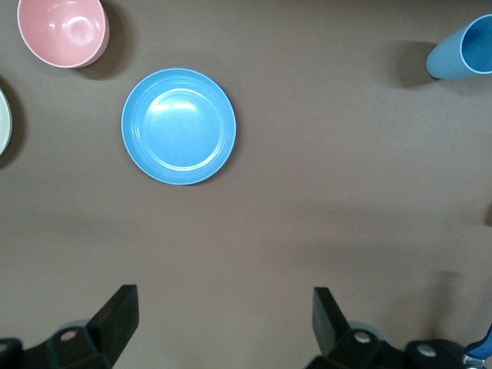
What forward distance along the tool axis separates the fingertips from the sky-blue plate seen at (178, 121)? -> Around 38.3 cm to go.
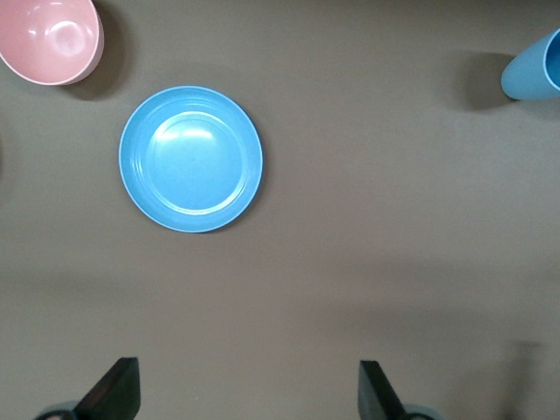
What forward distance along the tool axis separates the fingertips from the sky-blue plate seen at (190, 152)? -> Around 38.3 cm to go.
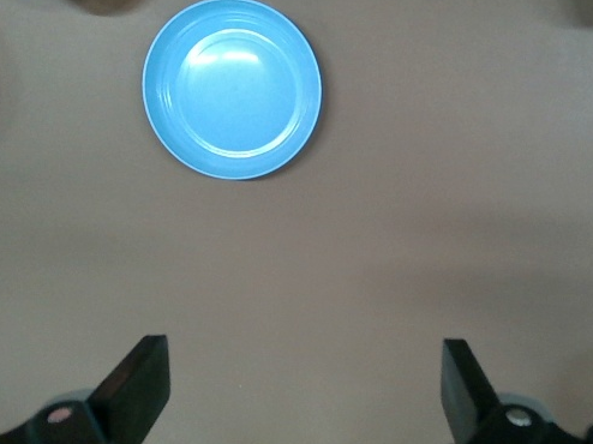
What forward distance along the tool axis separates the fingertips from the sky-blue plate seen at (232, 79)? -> Around 38.3 cm to go.
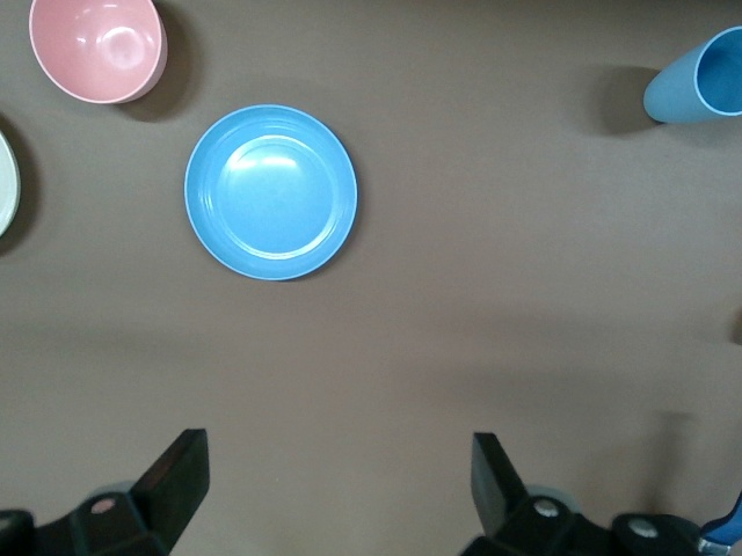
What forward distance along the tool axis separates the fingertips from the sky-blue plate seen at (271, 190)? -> Around 38.4 cm to go.
